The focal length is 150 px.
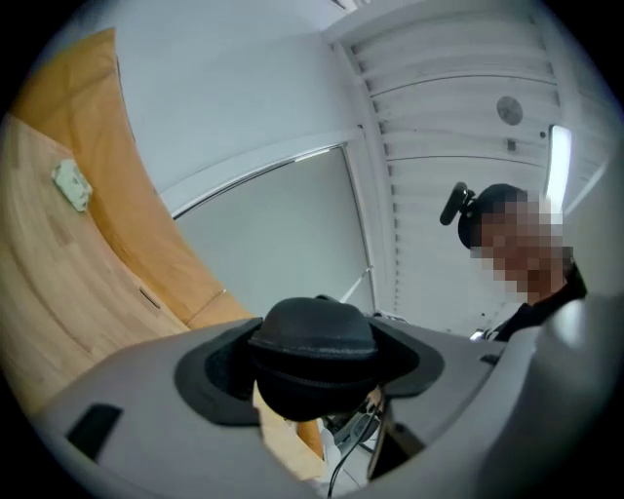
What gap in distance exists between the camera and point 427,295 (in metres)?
1.988

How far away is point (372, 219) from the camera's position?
172.8 cm

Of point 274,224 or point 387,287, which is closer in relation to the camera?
point 274,224

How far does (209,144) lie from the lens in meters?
0.504

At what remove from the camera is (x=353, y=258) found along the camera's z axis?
6.010 feet

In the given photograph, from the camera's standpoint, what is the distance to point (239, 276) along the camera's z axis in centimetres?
89.9

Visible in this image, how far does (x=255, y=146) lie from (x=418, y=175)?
1599 mm

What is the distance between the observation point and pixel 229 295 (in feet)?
2.248

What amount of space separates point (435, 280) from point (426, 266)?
10.81 inches

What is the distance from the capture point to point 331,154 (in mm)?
1249

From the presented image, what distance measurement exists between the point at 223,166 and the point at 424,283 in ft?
8.936

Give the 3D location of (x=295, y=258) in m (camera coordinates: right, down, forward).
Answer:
(-0.126, 0.095, 1.204)

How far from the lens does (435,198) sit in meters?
1.289

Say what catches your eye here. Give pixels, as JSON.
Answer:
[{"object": "case", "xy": [317, 354]}]

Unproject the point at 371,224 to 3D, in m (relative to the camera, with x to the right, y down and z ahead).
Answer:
(0.770, -0.287, 1.777)

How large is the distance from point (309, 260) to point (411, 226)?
140.2cm

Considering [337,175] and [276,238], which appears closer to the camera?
[276,238]

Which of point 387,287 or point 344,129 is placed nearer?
point 344,129
